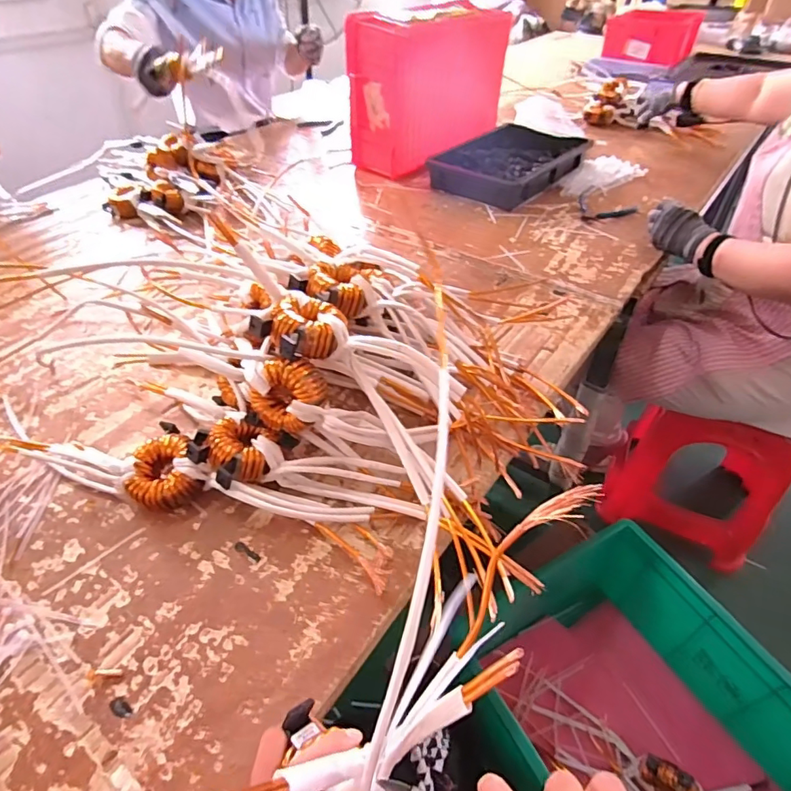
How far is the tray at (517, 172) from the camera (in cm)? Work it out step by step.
Edges: (454, 196), (584, 137)
Physical span ≈ 33.8 cm
Span in pixels = √((584 - 454)² + (196 - 137)²) = 143 px
Focal length ≈ 490 px
Depth = focal length · physical span / span in pixels = 490 · 33.8 / 143 = 115.8 cm
